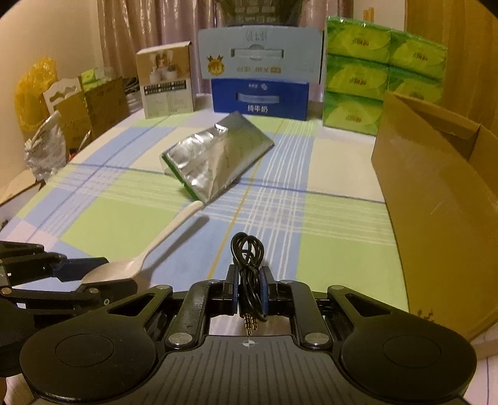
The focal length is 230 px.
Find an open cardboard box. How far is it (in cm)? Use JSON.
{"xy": [436, 199], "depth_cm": 14.2}
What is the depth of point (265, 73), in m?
0.426
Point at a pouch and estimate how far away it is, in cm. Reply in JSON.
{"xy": [215, 159], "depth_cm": 28.5}
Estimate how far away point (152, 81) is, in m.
0.457
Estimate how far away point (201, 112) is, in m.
0.525
